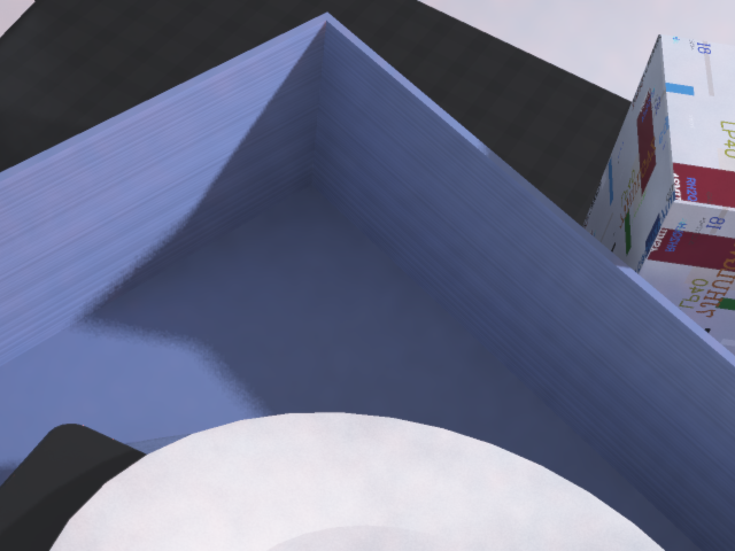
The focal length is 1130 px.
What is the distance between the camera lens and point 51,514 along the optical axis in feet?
1.264

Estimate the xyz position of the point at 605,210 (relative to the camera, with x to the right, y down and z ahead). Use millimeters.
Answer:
(115, -31, 541)

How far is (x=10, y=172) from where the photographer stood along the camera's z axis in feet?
1.505

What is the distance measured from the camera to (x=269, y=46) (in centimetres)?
51.9

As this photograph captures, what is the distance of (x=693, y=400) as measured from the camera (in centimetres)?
46.7

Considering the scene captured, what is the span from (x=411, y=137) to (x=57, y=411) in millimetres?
207

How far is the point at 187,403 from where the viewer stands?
53.7 centimetres

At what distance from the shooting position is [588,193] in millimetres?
648

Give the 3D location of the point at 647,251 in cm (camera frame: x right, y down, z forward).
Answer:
(11.4, -1.0, 45.5)

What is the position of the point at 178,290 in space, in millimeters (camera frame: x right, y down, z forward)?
(-95, 8, 575)

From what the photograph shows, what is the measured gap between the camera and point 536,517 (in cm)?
43.1

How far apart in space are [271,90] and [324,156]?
6.8cm

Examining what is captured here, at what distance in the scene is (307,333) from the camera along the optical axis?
0.567 meters

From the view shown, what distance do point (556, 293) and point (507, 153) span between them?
0.177 m

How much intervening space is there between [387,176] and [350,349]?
0.289 feet

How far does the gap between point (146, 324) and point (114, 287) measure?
0.024 metres

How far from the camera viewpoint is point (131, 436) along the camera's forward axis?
0.524 metres
